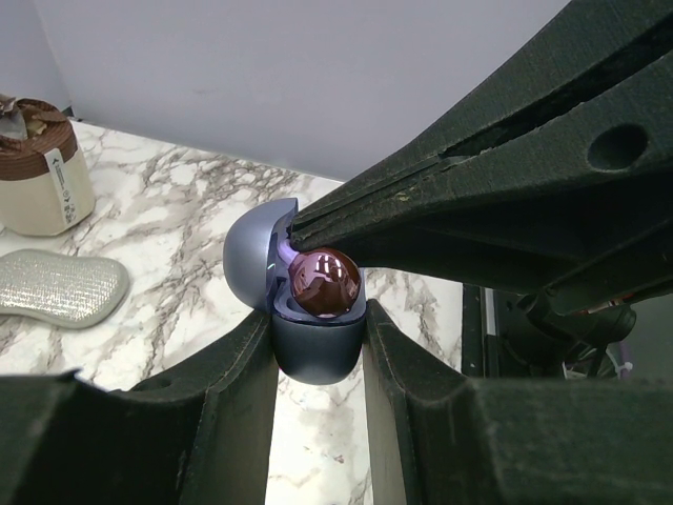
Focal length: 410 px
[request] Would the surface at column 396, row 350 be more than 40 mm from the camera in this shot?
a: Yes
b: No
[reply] a: Yes
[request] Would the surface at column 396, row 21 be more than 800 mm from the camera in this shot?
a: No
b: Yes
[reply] a: No
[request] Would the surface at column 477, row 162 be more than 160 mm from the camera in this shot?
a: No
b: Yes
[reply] a: No
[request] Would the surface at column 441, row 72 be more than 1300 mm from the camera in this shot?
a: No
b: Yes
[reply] a: No
